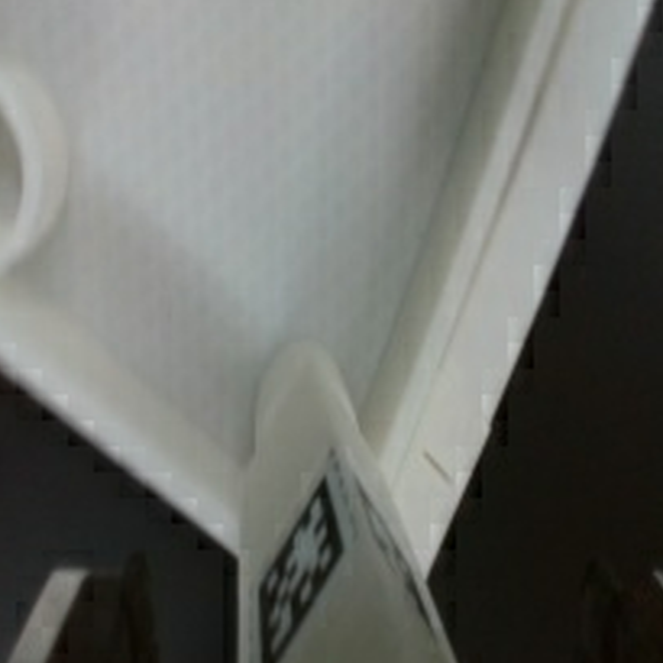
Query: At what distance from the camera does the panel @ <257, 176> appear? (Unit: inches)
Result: 6.7 in
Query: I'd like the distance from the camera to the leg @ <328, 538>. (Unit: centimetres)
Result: 10.0 cm
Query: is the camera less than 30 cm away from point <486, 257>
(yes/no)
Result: yes
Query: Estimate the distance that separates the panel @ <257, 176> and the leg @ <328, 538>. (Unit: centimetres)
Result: 9.0 cm
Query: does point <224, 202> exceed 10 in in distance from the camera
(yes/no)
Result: no
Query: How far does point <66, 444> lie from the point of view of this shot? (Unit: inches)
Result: 6.8 in
